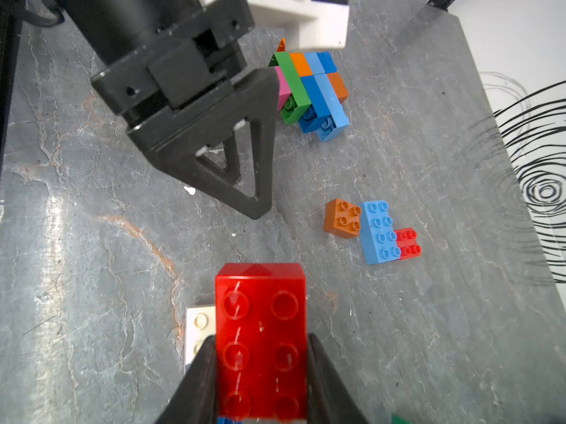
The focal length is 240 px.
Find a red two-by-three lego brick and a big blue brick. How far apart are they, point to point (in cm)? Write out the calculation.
Red two-by-three lego brick: at (260, 292), depth ≈ 8.1 cm
Big blue brick: at (378, 236), depth ≈ 25.5 cm
Gap in the image plane ≈ 12.7 cm
Depth gap = 25.5 - 8.1 = 17.4 cm
Total distance = √(gap in the image plane² + depth gap²) = √(12.7² + 17.4²) = 21.5 cm
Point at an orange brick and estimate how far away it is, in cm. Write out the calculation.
Location: (342, 214)
Edge pixels: (340, 236), (345, 201)
Size in the image = √((345 - 340)² + (236 - 201)²) = 35 px
Physical size ≈ 3.6 cm
Distance = focal length · physical size / size in the image = 240 · 3.6 / 35 = 24.7 cm
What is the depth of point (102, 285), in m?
0.180
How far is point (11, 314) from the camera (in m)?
0.160
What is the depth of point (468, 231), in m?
0.345
